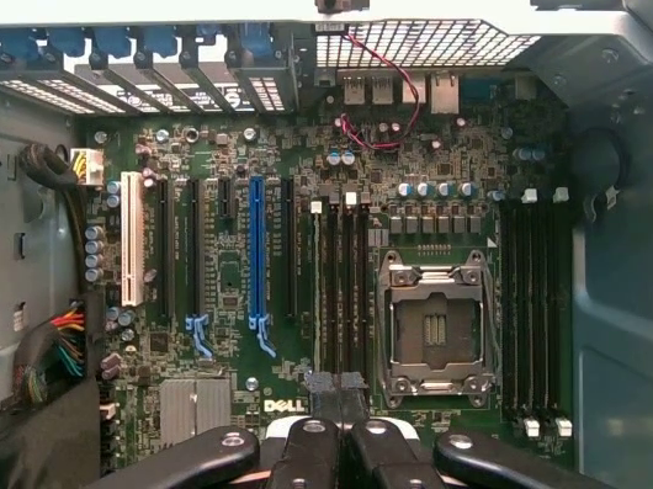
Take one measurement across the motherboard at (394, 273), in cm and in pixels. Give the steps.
Actual span ≈ 31.9 cm
Edges: (86, 277), (568, 271)
Span in the image = √((568 - 86)² + (277 - 271)²) = 482 px
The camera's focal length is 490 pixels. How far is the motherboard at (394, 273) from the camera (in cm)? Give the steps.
Depth = focal length × actual span / span in the image = 490 × 31.9 / 482 = 32.4 cm
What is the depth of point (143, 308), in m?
0.325
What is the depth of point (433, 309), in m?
0.319
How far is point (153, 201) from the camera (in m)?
0.325
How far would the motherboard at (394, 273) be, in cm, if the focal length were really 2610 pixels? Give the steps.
Depth = focal length × actual span / span in the image = 2610 × 31.9 / 482 = 172.7 cm
